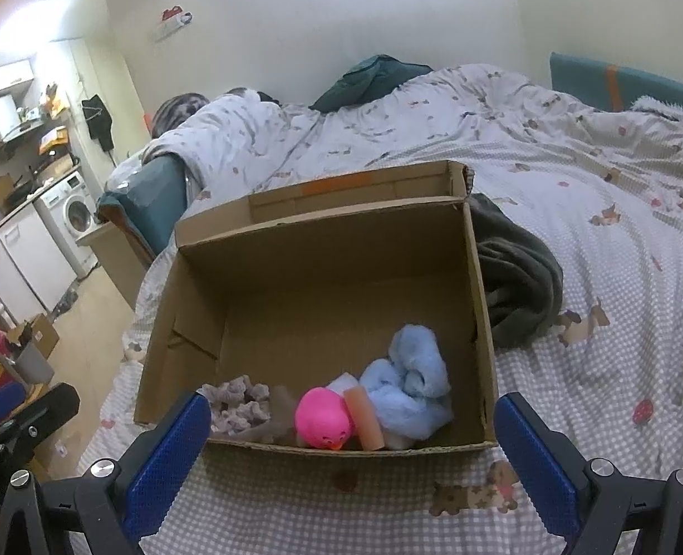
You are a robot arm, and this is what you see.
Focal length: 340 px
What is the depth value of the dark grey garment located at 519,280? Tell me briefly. Looks like 29.7 cm.
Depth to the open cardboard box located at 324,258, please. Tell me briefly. Roughly 33.3 cm from the viewpoint.
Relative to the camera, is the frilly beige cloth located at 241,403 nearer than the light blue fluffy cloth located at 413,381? no
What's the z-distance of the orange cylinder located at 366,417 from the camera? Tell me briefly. About 23.9 cm.
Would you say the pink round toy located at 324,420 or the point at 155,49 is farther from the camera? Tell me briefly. Farther: the point at 155,49
